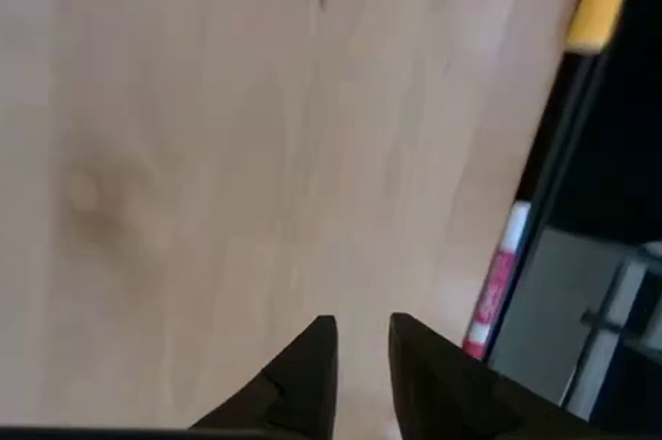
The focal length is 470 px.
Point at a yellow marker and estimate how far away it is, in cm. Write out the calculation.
Location: (596, 16)
Endpoints: (573, 13), (615, 27)
Span in pixels = √((615 − 573)² + (27 − 13)²) = 44 px
True span ≈ 2.4 cm
Distance from the camera = focal length × true span / span in pixels = 470 × 2.4 / 44 = 25.6 cm
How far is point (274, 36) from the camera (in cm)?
19.5
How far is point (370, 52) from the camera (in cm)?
21.7
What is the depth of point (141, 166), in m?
0.189
